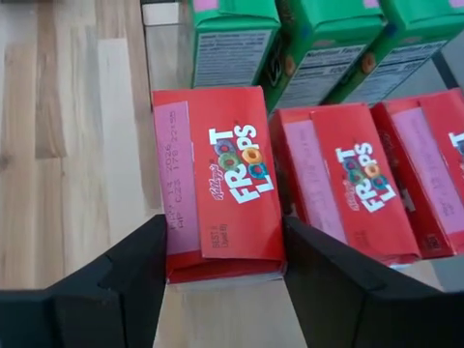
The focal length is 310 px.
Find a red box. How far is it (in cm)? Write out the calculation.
Location: (340, 191)
Opposite edges: (292, 205), (389, 170)
Apparent span = √((389 - 292)² + (205 - 170)²) = 103 px
Actual span ≈ 4.2 cm
Depth = focal length · actual span / apparent span = 310 · 4.2 / 103 = 12.6 cm
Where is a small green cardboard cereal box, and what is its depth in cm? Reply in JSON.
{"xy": [231, 27], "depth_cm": 15.2}
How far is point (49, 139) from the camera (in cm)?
41.2
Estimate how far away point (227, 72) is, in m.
0.183
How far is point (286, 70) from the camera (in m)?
0.189
